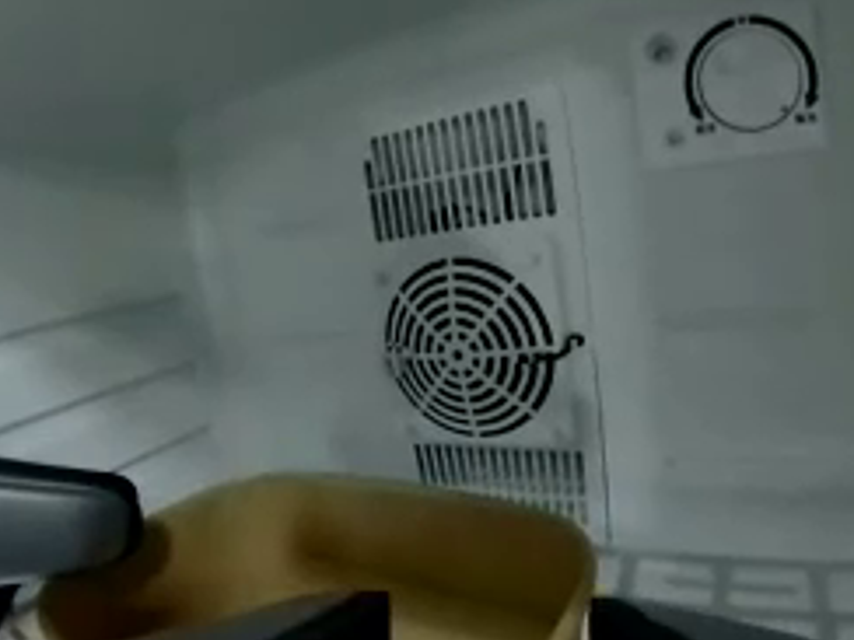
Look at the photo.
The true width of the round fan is 8.4cm.
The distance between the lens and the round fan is 21.9cm.
